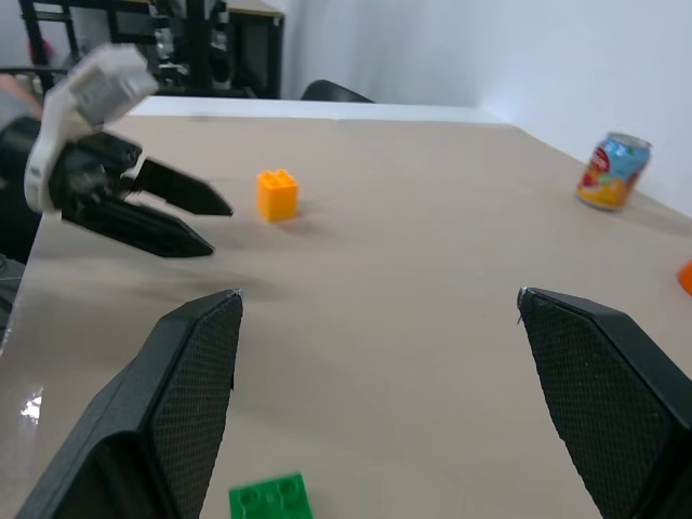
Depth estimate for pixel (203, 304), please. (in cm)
8.8 centimetres.
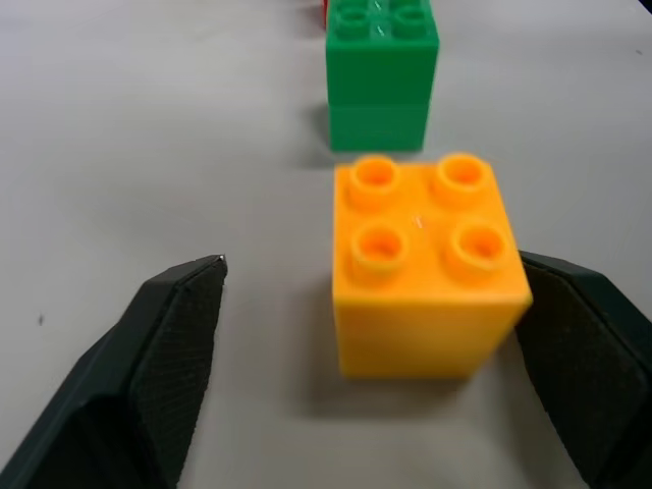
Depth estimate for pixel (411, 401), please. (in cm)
8.5 centimetres.
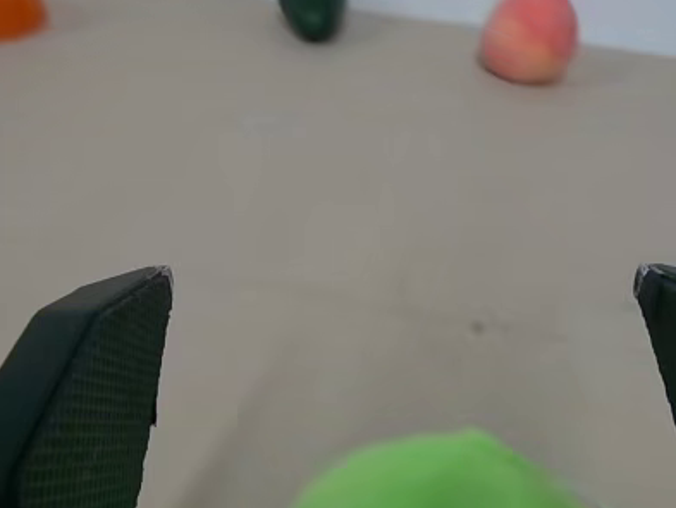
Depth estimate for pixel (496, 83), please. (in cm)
49.6 centimetres.
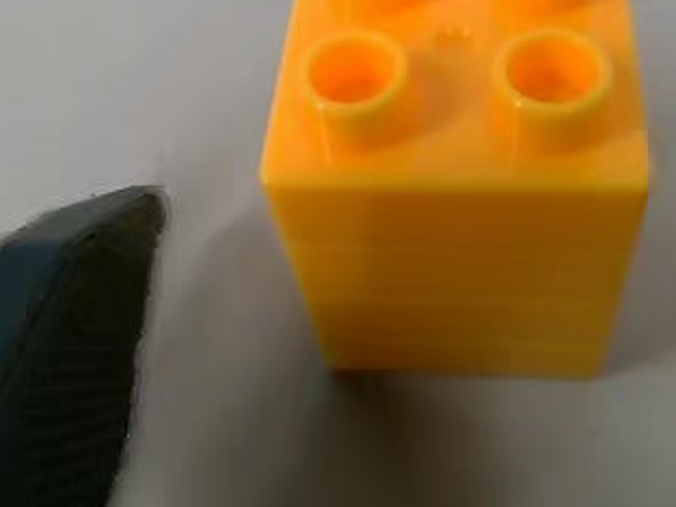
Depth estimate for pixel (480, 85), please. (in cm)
7.3 centimetres.
